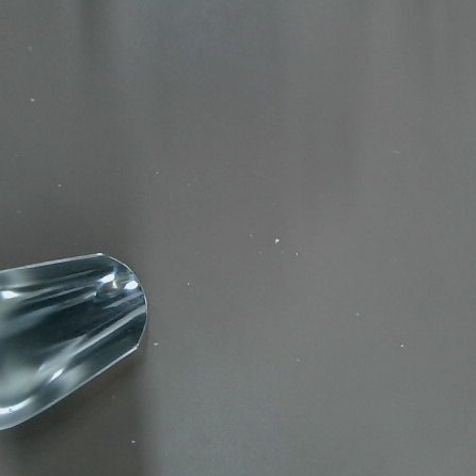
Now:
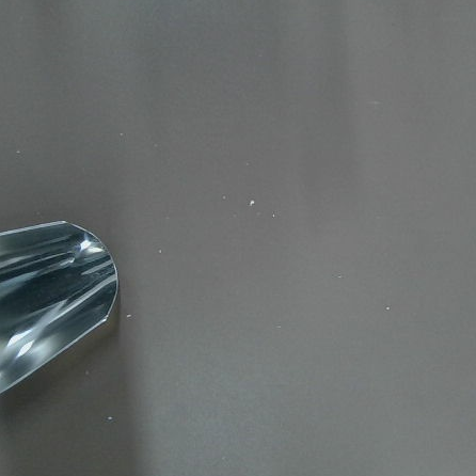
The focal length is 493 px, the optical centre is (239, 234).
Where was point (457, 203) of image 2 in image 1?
[469, 246]
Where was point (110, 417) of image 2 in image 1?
[133, 441]
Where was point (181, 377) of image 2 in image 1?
[203, 404]
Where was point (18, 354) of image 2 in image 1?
[51, 379]
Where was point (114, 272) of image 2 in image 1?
[144, 302]
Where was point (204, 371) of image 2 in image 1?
[224, 400]
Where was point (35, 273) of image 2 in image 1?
[69, 302]
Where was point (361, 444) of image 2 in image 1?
[372, 475]
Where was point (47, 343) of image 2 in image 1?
[79, 368]
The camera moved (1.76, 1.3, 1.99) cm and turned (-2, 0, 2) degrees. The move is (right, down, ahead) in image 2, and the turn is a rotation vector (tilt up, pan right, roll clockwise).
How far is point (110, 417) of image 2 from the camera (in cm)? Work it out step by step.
In image 1: (133, 441)
Lens distortion: small
Corrected for the turn = (133, 441) rotated by (2, 0, -2) degrees = (141, 425)
Parallax in x = 141 - 110 = 31 px
Pixels from centre = 141 - 239 = -98 px
Depth = (focal length * move right - pixels from centre * move ahead) / parallax = (493 * 1.76 - (-98) * 1.99) / 31 = (867.68 - (-195.02)) / 31 = 1062.7 / 31 = 34.3 cm
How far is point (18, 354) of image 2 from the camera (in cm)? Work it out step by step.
In image 1: (51, 379)
Lens distortion: small
Corrected for the turn = (51, 379) rotated by (2, 0, -2) degrees = (58, 367)
Parallax in x = 58 - 18 = 40 px
Pixels from centre = 58 - 239 = -181 px
Depth = (focal length * move right - pixels from centre * move ahead) / parallax = (493 * 1.76 - (-181) * 1.99) / 40 = (867.68 - (-360.19)) / 40 = 1227.87 / 40 = 30.7 cm
